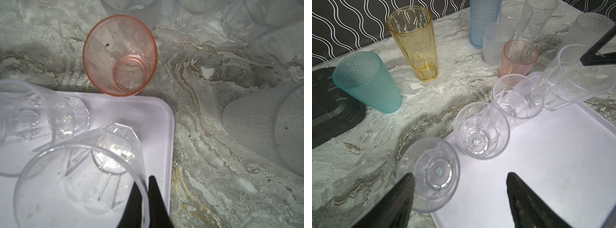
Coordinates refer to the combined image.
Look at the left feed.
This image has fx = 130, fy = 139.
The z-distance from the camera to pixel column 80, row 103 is 190 millimeters.
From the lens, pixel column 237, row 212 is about 213 millimeters away.
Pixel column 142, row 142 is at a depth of 202 millimeters.
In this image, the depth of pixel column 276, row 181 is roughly 213 millimeters.
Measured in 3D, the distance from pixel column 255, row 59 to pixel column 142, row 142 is 213 millimeters.
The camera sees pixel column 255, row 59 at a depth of 204 millimeters.
